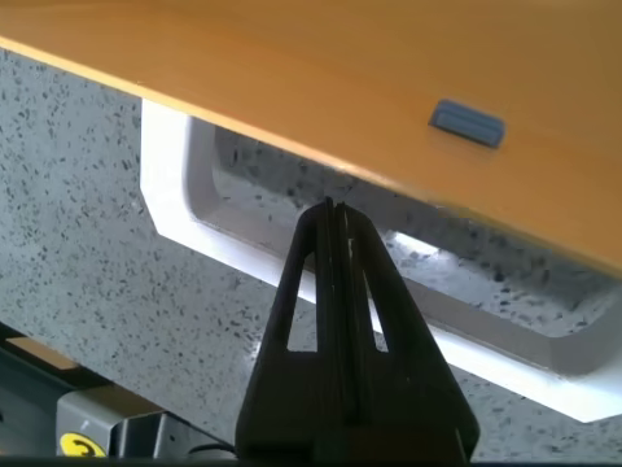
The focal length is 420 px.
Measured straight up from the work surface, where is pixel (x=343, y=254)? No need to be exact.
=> About 5 cm
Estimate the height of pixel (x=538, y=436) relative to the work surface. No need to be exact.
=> About 0 cm
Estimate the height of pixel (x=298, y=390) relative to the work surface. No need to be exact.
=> About 8 cm
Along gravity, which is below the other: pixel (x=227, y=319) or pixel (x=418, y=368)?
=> Pixel (x=227, y=319)
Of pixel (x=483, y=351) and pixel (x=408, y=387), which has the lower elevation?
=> Pixel (x=483, y=351)
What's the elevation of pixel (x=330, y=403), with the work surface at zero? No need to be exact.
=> About 8 cm
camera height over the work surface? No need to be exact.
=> About 13 cm
